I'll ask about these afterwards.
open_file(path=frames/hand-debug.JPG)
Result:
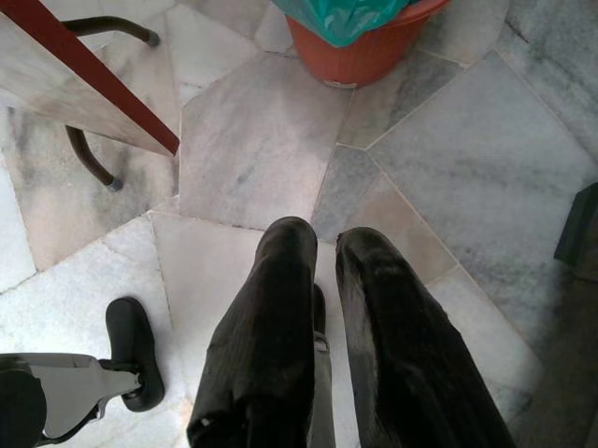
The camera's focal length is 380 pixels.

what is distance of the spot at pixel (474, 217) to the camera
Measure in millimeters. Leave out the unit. 649
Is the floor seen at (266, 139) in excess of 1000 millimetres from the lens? Nope
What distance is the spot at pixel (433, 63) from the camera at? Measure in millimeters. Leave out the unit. 666
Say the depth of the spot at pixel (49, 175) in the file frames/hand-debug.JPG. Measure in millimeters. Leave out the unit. 682
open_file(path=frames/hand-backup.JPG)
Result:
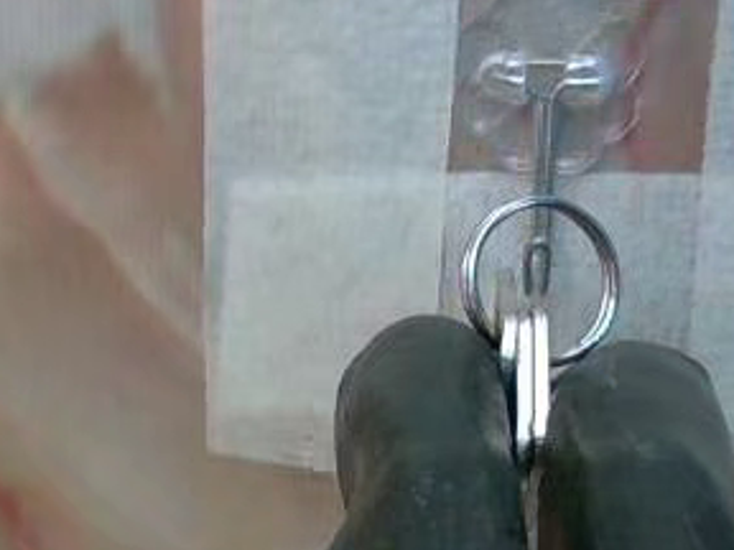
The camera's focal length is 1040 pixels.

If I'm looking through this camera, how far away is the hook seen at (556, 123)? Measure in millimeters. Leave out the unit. 125
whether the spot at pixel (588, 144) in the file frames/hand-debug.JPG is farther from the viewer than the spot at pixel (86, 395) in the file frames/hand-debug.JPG Yep
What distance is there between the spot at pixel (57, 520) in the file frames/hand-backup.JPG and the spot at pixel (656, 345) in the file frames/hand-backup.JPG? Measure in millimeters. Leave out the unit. 95
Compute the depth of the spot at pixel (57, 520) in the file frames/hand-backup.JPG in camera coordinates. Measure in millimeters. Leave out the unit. 161
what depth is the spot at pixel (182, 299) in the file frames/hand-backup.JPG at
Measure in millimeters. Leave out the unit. 145
